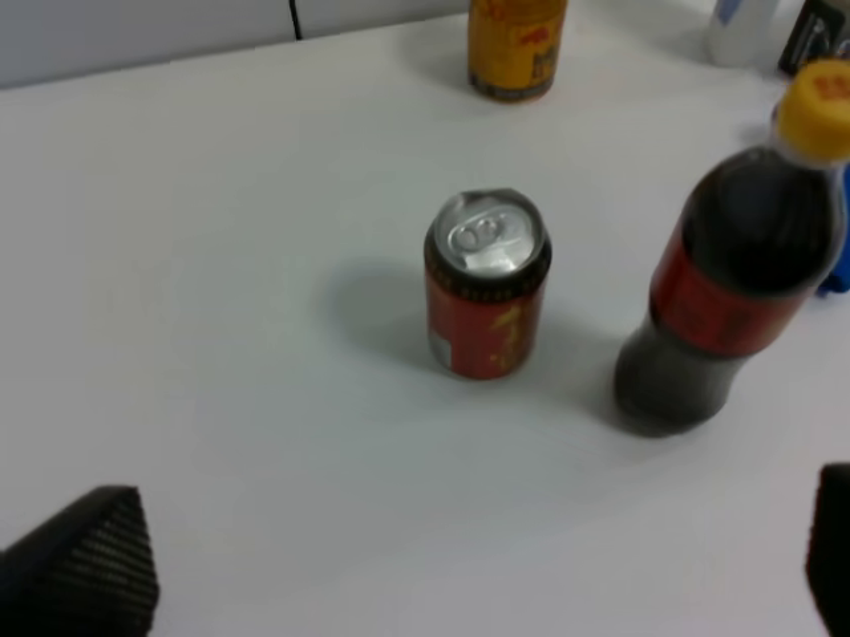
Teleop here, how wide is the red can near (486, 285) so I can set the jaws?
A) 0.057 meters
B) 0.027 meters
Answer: A)
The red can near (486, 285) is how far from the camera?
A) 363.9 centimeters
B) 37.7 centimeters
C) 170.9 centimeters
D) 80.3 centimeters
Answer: B)
